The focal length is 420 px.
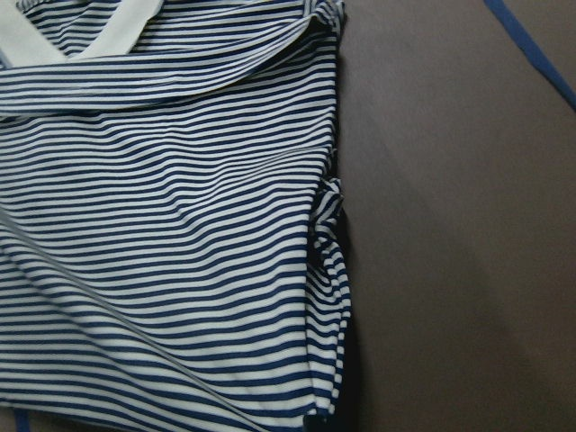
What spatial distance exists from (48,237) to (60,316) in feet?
0.204

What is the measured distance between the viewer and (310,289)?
9.28 inches

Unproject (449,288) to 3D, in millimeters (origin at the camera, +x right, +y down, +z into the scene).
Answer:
(90, 42, 235)

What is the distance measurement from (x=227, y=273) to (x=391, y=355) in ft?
0.342

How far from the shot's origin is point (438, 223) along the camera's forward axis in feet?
0.805

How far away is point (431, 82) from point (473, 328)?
154 millimetres

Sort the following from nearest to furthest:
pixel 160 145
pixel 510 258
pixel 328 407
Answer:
pixel 328 407 → pixel 510 258 → pixel 160 145

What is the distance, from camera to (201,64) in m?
0.307

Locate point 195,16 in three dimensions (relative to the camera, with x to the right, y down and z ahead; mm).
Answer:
(-72, -153, 322)

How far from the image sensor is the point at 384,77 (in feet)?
0.911

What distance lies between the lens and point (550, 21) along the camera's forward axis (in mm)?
262

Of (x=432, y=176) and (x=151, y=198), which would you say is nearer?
(x=432, y=176)

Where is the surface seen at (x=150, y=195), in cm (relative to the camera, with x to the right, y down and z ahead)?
(-9.5, -1.3, 28.6)

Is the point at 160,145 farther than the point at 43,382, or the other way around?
the point at 160,145

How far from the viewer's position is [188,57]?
312mm

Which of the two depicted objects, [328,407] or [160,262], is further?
[160,262]

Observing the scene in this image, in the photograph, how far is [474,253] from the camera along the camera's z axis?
23.6 cm

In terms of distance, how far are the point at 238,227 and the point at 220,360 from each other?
0.255 ft

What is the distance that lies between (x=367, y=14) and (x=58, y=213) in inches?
10.30

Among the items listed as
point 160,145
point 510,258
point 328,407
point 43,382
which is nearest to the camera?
point 328,407

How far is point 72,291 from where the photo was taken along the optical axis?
0.849 feet

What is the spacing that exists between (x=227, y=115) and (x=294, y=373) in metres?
0.180

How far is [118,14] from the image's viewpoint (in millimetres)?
338
